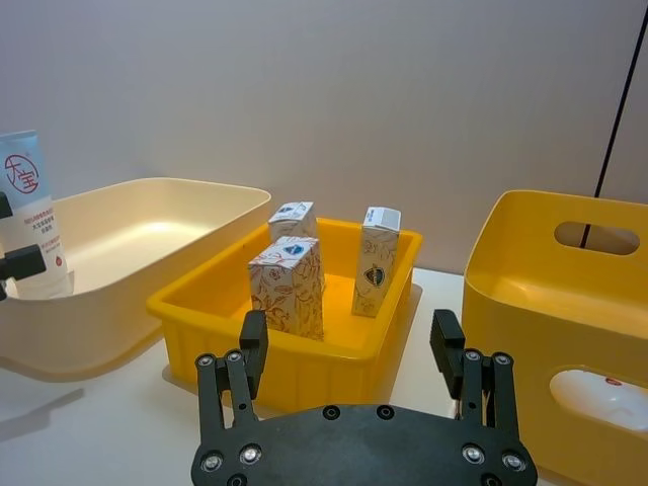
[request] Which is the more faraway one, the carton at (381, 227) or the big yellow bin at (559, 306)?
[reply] the big yellow bin
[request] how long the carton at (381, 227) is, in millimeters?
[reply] roughly 111 mm
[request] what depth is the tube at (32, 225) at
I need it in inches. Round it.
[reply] roughly 15 in
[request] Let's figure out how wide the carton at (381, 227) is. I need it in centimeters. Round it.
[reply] roughly 3 cm
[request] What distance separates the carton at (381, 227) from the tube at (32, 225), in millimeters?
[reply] roughly 340 mm
